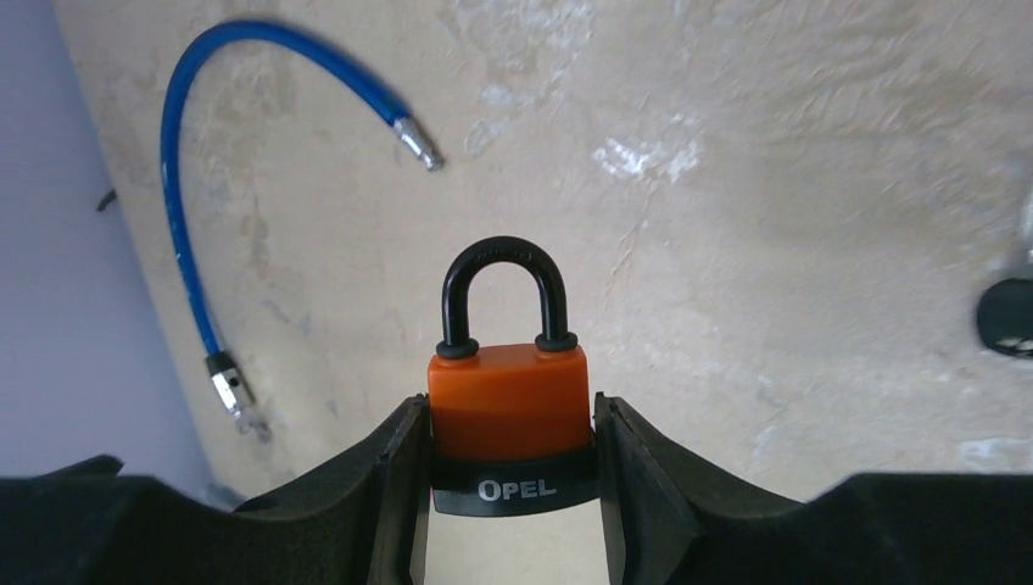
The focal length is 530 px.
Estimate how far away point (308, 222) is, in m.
0.372
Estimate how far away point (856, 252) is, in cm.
18.1
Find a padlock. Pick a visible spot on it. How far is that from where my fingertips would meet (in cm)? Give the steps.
Where the fingertips would meet: pixel (519, 393), depth ≈ 14.8 cm
Padlock: pixel (511, 419), depth ≈ 13.4 cm
Ahead = object depth - fingertip depth = 13.4 - 14.8 = -1.4 cm
Right of the fingertips ≈ -0.2 cm
Down from the fingertips ≈ 0.4 cm
Total distance = sqrt(ahead^2 + right^2 + down^2) = sqrt((-1.4)^2 + (-0.2)^2 + 0.4^2) = 1.5 cm
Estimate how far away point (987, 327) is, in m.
0.163
